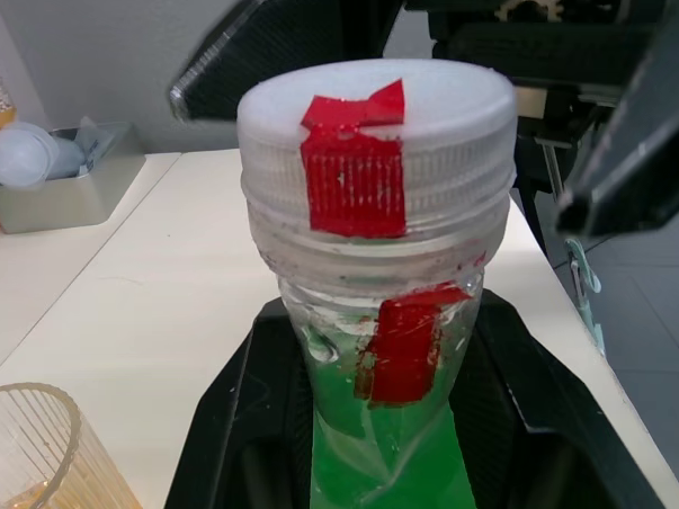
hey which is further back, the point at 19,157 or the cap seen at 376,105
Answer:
The point at 19,157.
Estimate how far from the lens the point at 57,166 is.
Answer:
About 43.4 cm.
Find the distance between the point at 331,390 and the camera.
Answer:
About 6.9 cm.
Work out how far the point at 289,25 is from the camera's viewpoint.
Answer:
About 8.0 cm.
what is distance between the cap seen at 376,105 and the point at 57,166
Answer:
About 47.9 cm.
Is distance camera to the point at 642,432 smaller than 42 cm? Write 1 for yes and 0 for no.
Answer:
1
